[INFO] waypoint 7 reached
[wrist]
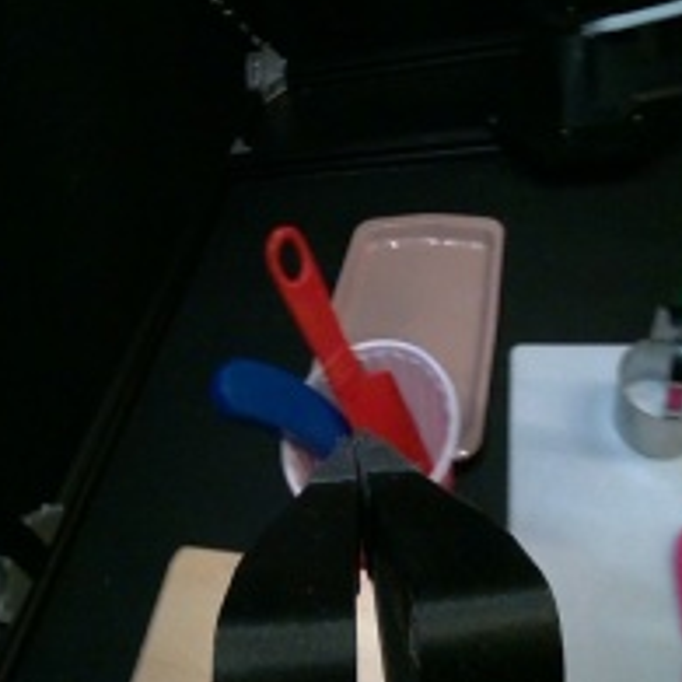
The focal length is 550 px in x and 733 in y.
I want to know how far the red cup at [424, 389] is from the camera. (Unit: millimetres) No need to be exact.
The photo places the red cup at [424, 389] at a depth of 327mm.
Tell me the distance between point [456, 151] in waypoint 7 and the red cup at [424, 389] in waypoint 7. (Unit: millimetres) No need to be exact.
Point [456, 151] in waypoint 7 and the red cup at [424, 389] in waypoint 7 sit about 352mm from each other.
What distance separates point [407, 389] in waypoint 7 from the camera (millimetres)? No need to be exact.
The camera depth at point [407, 389] in waypoint 7 is 340mm.
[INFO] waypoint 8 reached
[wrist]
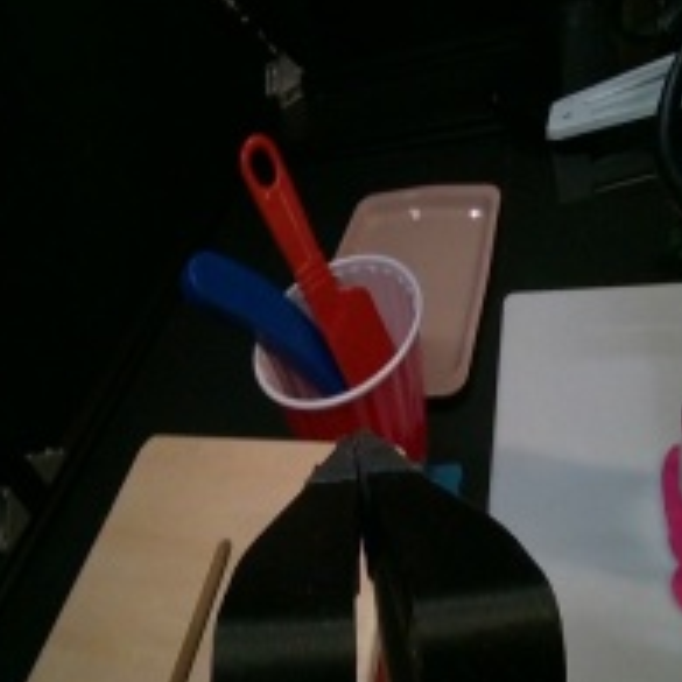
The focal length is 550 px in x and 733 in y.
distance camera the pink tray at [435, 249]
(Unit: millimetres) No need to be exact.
The camera depth at the pink tray at [435, 249] is 512mm.
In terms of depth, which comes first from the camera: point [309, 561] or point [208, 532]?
Between point [309, 561] and point [208, 532], the one closer to the camera is point [309, 561].
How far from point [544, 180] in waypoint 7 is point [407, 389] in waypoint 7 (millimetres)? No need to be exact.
The 3D distance between point [407, 389] in waypoint 7 and point [544, 180] in waypoint 7 comes to 310mm.
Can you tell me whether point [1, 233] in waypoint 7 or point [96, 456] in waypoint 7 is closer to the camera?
Between point [1, 233] in waypoint 7 and point [96, 456] in waypoint 7, the one more in the foreground is point [1, 233] in waypoint 7.
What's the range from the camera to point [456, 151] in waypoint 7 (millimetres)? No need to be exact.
The distance between the lens and point [456, 151] in waypoint 7 is 618mm.
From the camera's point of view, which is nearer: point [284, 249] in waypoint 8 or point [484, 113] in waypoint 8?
Of point [484, 113] in waypoint 8 and point [284, 249] in waypoint 8, the one nearer the lens is point [284, 249] in waypoint 8.
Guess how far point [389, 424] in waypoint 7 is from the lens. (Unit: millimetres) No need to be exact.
The distance from the camera to point [389, 424] in waypoint 7 is 340mm.
